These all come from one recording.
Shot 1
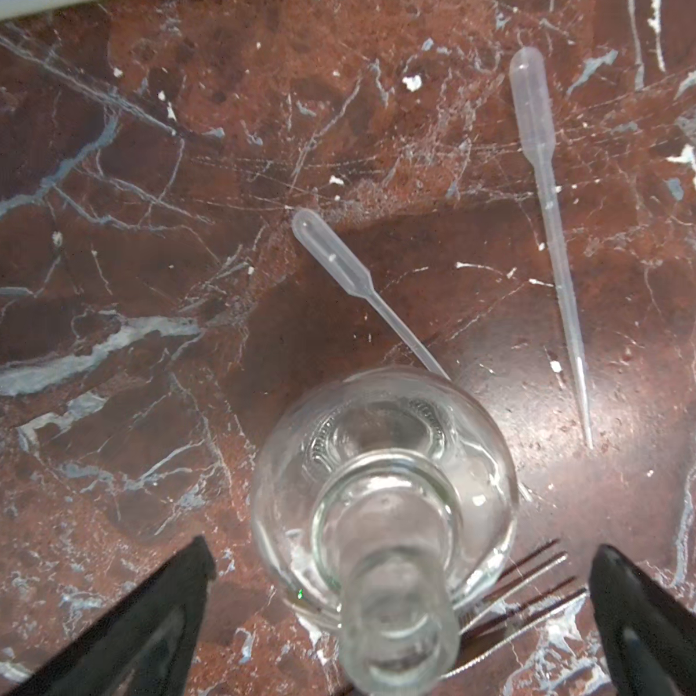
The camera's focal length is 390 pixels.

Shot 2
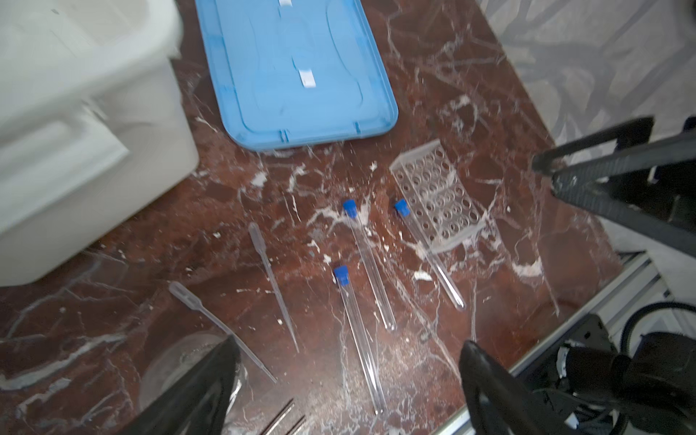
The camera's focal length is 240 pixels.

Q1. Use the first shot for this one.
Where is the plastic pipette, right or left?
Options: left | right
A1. right

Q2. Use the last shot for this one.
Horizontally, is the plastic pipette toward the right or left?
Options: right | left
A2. left

